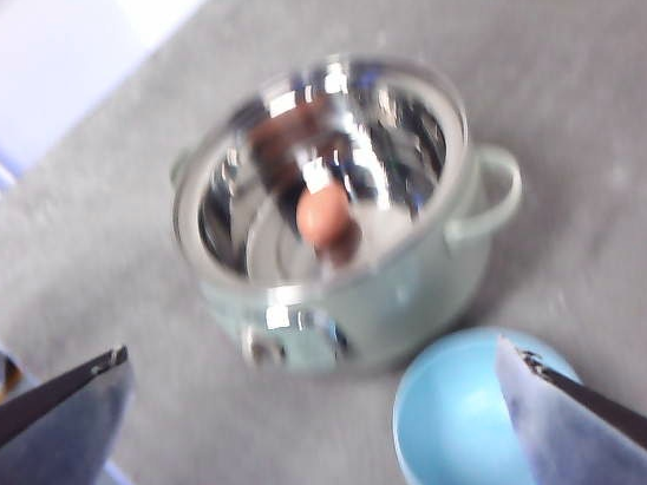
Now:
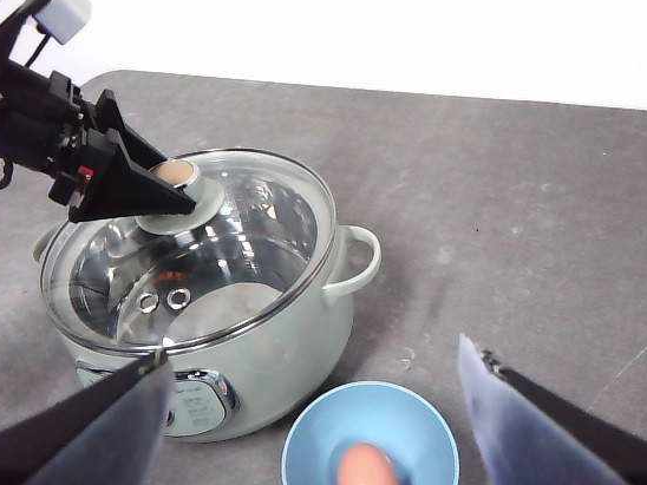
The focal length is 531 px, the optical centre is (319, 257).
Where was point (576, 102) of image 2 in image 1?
out of view
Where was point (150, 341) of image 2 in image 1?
[276, 266]
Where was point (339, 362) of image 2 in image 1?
[472, 301]
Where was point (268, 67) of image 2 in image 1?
out of view
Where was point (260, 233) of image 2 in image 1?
[389, 152]
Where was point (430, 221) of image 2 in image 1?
[606, 128]
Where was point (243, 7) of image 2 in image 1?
out of view
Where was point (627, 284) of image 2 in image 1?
out of view
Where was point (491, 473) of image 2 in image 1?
on the gripper
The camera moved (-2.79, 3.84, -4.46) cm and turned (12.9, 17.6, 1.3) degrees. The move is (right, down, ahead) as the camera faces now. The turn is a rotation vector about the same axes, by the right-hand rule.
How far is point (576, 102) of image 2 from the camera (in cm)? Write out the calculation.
Same point in image 1: out of view, so can't triangulate
Estimated depth ≈ 72.9 cm
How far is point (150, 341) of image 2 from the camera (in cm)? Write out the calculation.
Same point in image 1: (276, 266)
Lens distortion: small
Without the rotation = (276, 266) rotated by (-12.9, -17.6, -1.3) degrees = (99, 398)
Shift in y = 398 - 341 = 57 px
Pixels from centre = 398 - 257 = 141 px
Depth = (focal length · move down - pixels from centre · move ahead) / shift = (531 · 3.84 - 141 · (-4.46)) / 57 = (2039.04 - (-628.86)) / 57 = 2667.9 / 57 = 46.8 cm
